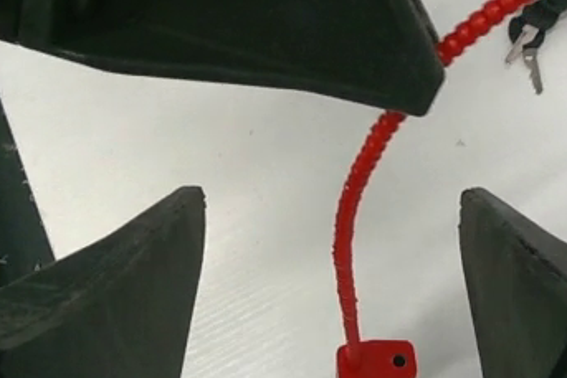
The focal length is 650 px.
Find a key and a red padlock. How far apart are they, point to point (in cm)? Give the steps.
Key: at (529, 53), depth ≈ 39.8 cm
Red padlock: at (374, 372), depth ≈ 25.5 cm
Offset across the image ≈ 17.5 cm
Depth offset = 39.8 − 25.5 = 14.3 cm
Straight-line distance = √(offset across the image² + depth offset²) = √(17.5² + 14.3²) = 22.6 cm
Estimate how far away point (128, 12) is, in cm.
11.9
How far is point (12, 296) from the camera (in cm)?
8.5
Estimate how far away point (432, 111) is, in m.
0.389
